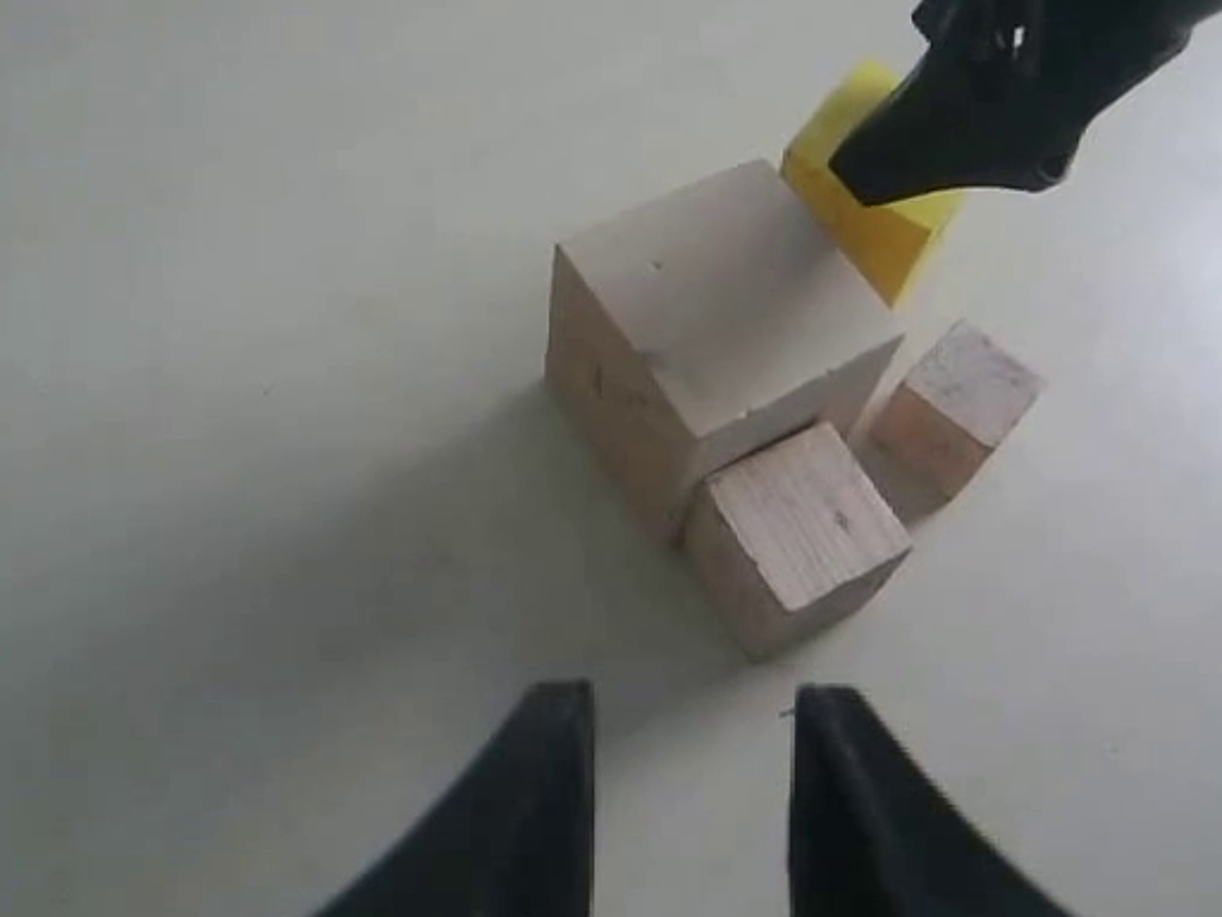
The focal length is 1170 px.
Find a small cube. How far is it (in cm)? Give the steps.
Pixel: (791, 540)
Opposite edges: (709, 591), (873, 488)
Size in the image = √((873 - 709)² + (591 - 488)²) = 194 px
True size ≈ 6.5 cm
Depth = focal length × true size / size in the image = 1170 × 6.5 / 194 = 39.2 cm
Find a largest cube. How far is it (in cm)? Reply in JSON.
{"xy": [717, 330], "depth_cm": 35.4}
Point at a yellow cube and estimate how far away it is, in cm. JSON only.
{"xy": [886, 237], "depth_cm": 42.2}
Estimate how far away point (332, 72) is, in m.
0.48
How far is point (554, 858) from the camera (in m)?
0.09
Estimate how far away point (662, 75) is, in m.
0.51
